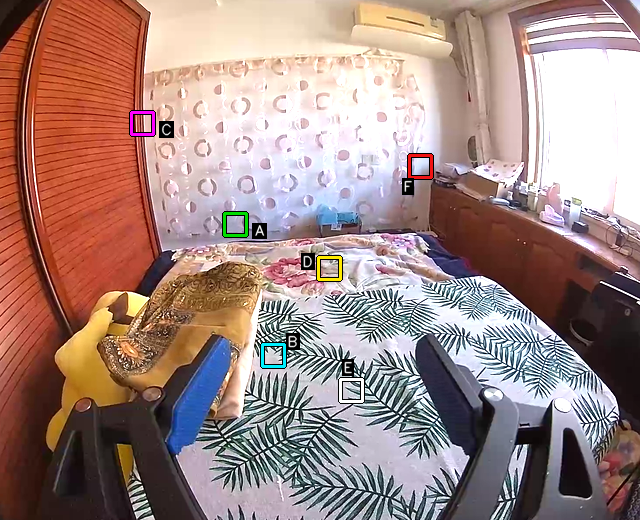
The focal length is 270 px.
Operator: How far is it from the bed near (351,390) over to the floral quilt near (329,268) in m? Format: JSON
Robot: {"answer_m": 0.90}
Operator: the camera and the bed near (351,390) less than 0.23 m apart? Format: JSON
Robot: {"answer": false}
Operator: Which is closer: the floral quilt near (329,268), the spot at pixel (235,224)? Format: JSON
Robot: {"answer": "floral quilt near (329,268)"}
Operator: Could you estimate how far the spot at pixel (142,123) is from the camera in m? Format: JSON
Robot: {"answer_m": 0.93}
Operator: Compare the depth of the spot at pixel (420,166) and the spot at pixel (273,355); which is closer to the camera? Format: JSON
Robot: {"answer": "spot at pixel (273,355)"}
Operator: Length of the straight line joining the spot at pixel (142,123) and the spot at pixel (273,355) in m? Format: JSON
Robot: {"answer_m": 1.22}
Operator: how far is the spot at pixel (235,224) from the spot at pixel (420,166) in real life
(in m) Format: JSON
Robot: {"answer_m": 1.60}
